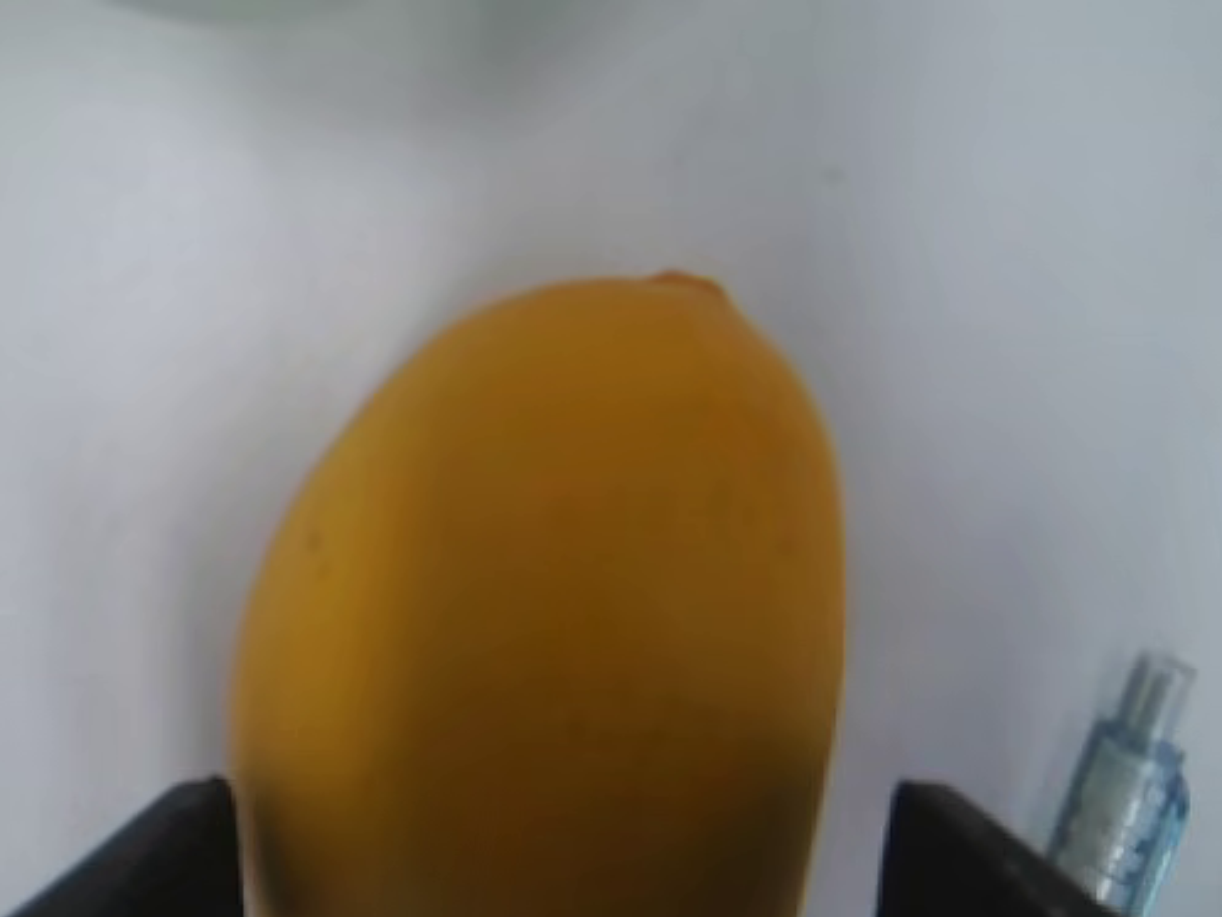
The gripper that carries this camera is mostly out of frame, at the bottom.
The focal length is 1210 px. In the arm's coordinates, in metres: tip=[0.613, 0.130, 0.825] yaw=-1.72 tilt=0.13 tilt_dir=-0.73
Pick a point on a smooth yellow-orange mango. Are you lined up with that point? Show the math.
Smooth yellow-orange mango: at (539, 665)
Where the gripper would land: (559, 904)
Error right in the image ≈ -0.002 m
Error up in the image ≈ 0.028 m
Image right, in the arm's axes = (cos(yaw), sin(yaw)) = (cos(-1.72), sin(-1.72)) = (-0.149, -0.989)
Image up, in the arm's axes = (-sin(yaw), cos(yaw)) = (0.989, -0.149)
Move = error right × image right + error up × image up = -0.002 × (-0.149, -0.989) + 0.028 × (0.989, -0.149) = (0.028, -0.002) m
Target = tip + move = (0.613, 0.130) + (0.028, -0.002) = (0.641, 0.128) m
Distance to move = √(0.028² + (-0.002)²) = 0.028 m
Lined up (within 0.02 m)? 0.028 ≥ 0.02, so no
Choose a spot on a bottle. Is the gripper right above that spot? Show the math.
Bottle: at (1124, 817)
Where the gripper would land: (559, 904)
Error right in the image ≈ 0.081 m
Error up in the image ≈ -0.012 m (measured parallel to the ground, though from here the point appears above the landing spot)
Image right, in the arm's axes = (cos(yaw), sin(yaw)) = (cos(-1.72), sin(-1.72)) = (-0.149, -0.989)
Image up, in the arm's axes = (-sin(yaw), cos(yaw)) = (0.989, -0.149)
Move = error right × image right + error up × image up = 0.081 × (-0.149, -0.989) + (-0.012) × (0.989, -0.149) = (-0.024, -0.078) m
Target = tip + move = (0.613, 0.130) + (-0.024, -0.078) = (0.589, 0.052) m
Distance to move = √((-0.024)² + (-0.078)²) = 0.082 m
Lined up (within 0.02 m)? 0.082 ≥ 0.02, so no
